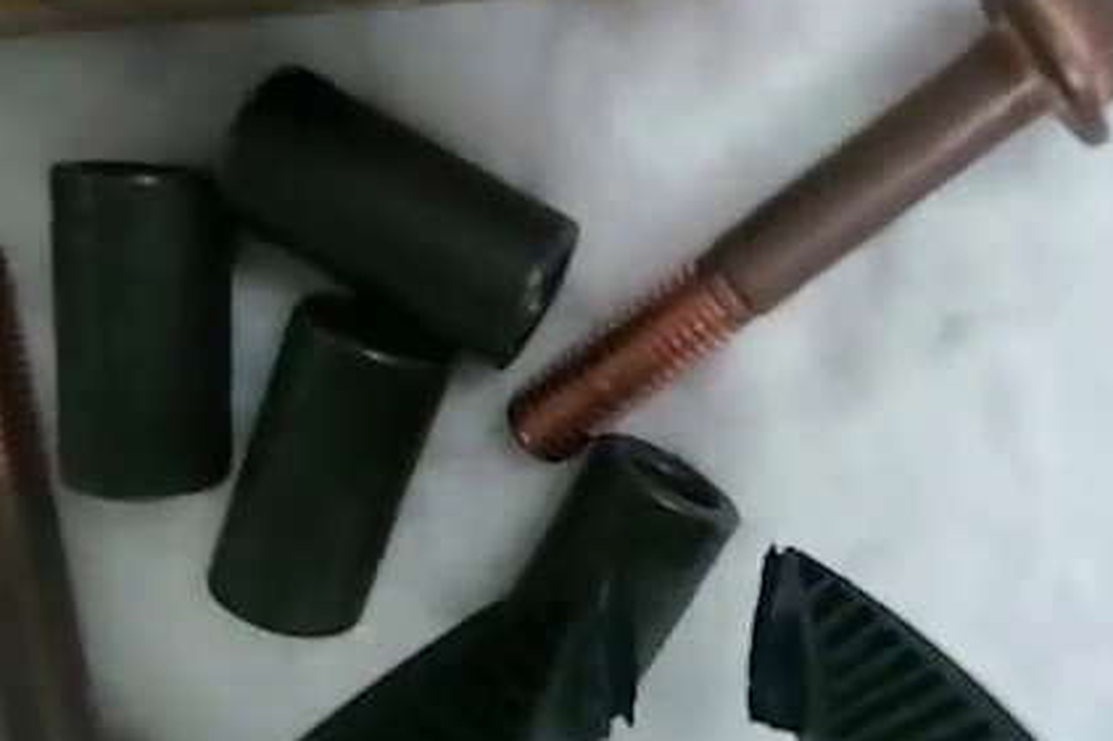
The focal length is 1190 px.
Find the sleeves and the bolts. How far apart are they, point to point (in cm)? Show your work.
Sleeves: at (396, 209), depth ≈ 12.1 cm
Bolts: at (887, 193), depth ≈ 12.3 cm
Gap across the image ≈ 5.0 cm
Depth gap = 12.3 - 12.1 = 0.2 cm
Total distance = sqrt(gap across the image^2 + depth gap^2) = sqrt(5.0^2 + 0.2^2) = 5.0 cm
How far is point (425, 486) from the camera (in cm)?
14.1
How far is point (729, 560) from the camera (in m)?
0.141
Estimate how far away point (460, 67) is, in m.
0.131
